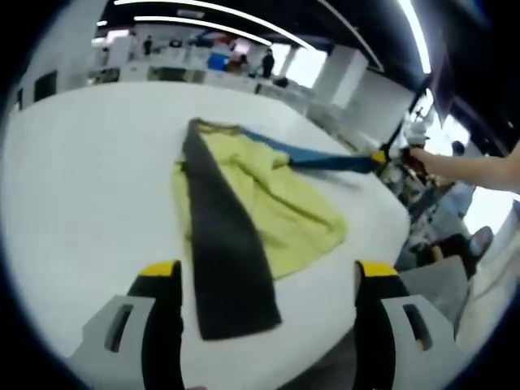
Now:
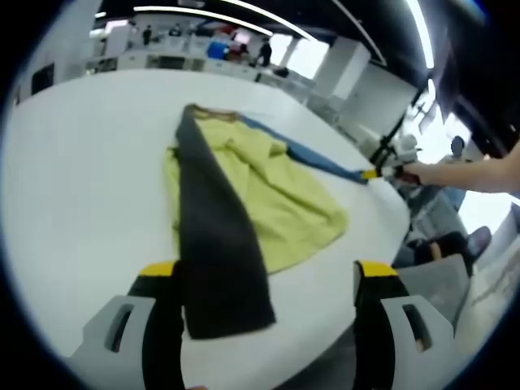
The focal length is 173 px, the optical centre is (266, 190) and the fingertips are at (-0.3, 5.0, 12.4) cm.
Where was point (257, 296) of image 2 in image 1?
[263, 300]
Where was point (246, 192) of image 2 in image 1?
[252, 204]
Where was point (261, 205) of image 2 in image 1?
[265, 215]
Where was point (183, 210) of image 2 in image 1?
[194, 221]
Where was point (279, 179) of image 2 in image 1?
[281, 191]
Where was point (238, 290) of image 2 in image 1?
[246, 294]
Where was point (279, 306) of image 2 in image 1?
[285, 309]
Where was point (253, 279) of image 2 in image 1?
[260, 284]
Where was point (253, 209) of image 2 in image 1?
[259, 219]
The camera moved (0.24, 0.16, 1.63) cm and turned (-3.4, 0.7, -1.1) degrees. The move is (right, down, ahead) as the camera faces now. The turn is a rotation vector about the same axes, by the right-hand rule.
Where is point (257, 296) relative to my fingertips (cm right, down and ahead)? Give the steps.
In image 1: (263, 300)
Lens distortion: too large to triangulate
Estimated depth ≈ 14.9 cm
Right of the camera ≈ -1.0 cm
Down from the camera ≈ 10.7 cm
Offset = (right, down, depth) - fingertips = (-1.0, 10.7, 14.9) - (-0.3, 5.0, 12.4) = (-0.7, 5.7, 2.5) cm
Between the fingers? no
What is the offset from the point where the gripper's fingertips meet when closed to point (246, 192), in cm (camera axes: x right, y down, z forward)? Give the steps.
In image 1: (252, 204)
Lens distortion: small
With the camera's turn undone = (252, 204) rotated by (3.4, -0.7, 1.1) degrees = (250, 193)
Shift in x = 250 - 246 = 4 px, too small to triangulate
Estimated depth ≈ 23.8 cm
Right of the camera = (x - centre x) * depth / focal length = (246 - 266) * 23.8 / 173 = -2.8 cm
Down from the camera = (y - centre y) * depth / focal length = (192 - 190) * 23.8 / 173 = 0.3 cm
Offset = (right, down, depth) - fingertips = (-2.8, 0.3, 23.8) - (-0.3, 5.0, 12.4) = (-2.5, -4.7, 11.4) cm
Between the fingers? no
